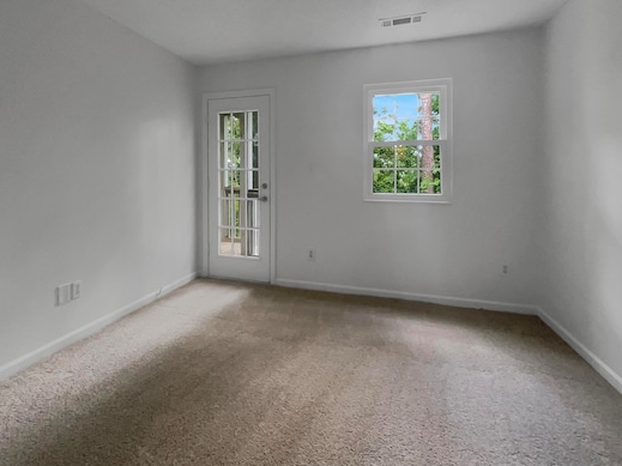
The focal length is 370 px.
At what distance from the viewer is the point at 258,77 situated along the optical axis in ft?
13.4

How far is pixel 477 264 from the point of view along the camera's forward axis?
144 inches

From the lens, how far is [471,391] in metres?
2.21

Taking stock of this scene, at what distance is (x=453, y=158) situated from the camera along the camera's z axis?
3.64 meters

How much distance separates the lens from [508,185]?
140 inches

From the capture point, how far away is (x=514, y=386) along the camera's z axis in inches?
89.7

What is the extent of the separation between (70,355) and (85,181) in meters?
1.26

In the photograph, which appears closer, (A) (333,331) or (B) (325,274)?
(A) (333,331)

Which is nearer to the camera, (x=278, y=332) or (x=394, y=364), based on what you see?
(x=394, y=364)

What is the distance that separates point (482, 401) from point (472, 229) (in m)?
1.92

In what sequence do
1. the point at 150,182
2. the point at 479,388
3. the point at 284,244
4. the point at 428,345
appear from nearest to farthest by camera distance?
the point at 479,388, the point at 428,345, the point at 150,182, the point at 284,244

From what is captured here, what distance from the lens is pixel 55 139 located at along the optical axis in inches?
96.2

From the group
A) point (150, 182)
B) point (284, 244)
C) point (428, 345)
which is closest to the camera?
point (428, 345)

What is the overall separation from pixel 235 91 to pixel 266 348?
290 cm

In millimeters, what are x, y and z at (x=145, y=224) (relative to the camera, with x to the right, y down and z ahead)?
(-1582, -81, 3444)

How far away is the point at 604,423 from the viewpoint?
1954 millimetres

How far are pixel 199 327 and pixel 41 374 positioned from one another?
1.10 meters

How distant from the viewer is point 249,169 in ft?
13.9

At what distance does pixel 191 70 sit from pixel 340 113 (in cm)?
179

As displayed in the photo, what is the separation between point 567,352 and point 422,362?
1074mm

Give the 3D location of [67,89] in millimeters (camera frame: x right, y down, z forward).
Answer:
(-1732, -1023, 2522)

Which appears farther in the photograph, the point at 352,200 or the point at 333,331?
the point at 352,200

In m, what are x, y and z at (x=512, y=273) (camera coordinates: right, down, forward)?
(1.85, 0.37, 3.59)
